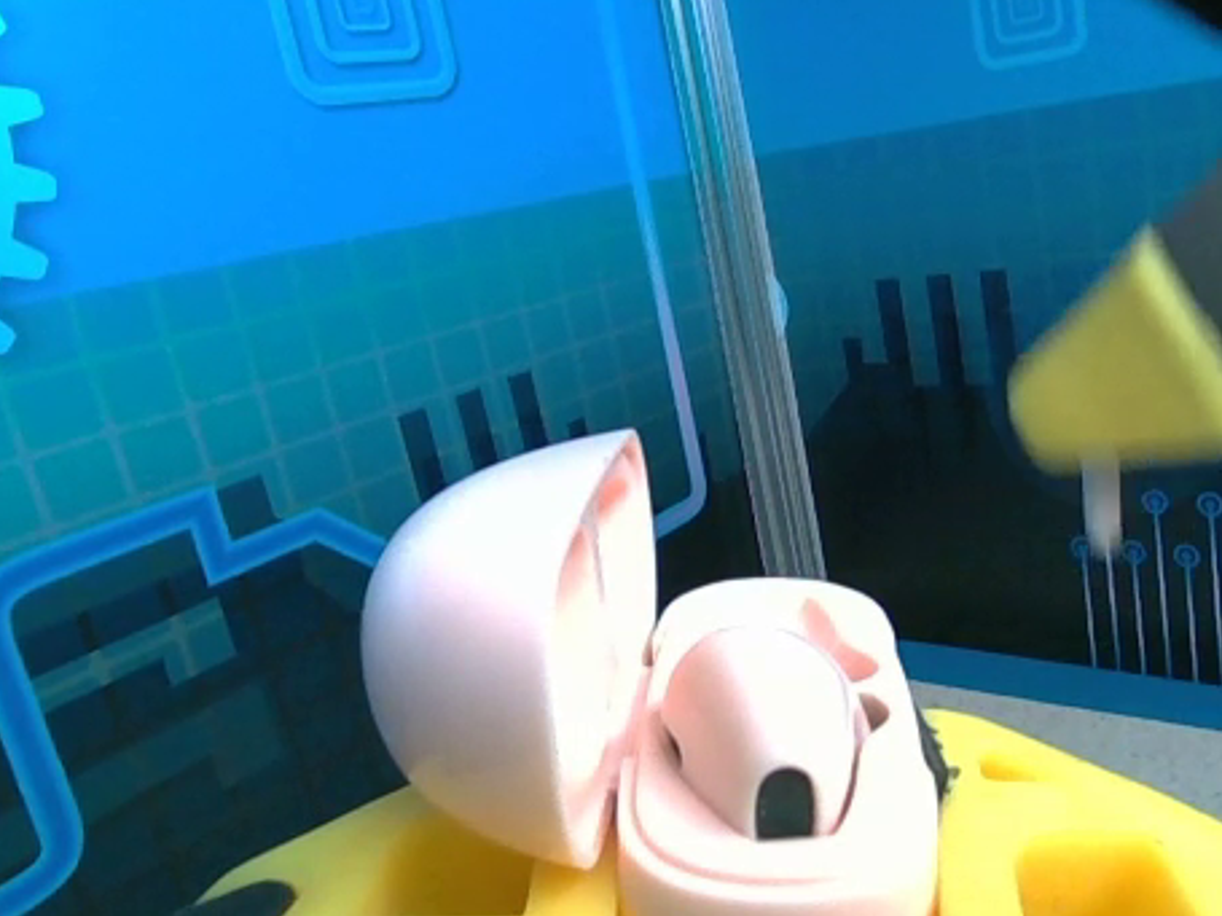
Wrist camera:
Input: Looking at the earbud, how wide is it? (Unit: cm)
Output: 1.4 cm
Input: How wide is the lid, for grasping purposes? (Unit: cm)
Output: 2.0 cm
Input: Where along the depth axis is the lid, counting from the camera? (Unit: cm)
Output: 6.6 cm
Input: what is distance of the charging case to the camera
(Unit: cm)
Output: 6.4 cm
